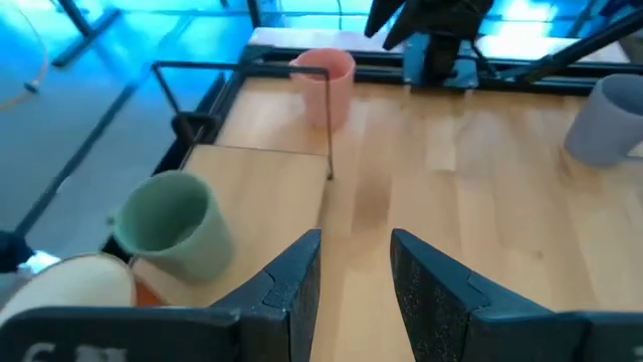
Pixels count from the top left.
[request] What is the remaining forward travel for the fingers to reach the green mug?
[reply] 21.3 cm
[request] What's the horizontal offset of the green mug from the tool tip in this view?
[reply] Left: 17.6 cm
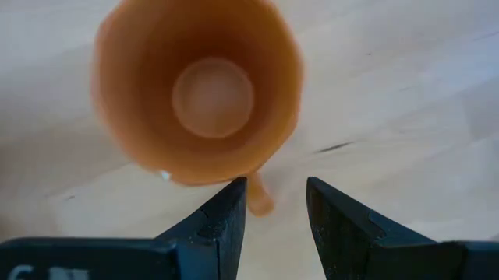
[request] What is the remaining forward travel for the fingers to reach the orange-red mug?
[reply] 9.9 cm
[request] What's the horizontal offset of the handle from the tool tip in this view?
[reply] Left: 0.4 cm
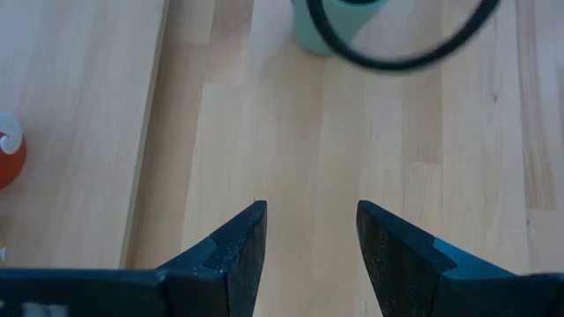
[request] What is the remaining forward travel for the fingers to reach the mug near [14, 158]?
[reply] 14.2 cm
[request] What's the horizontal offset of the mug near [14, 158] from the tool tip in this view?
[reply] Left: 25.3 cm
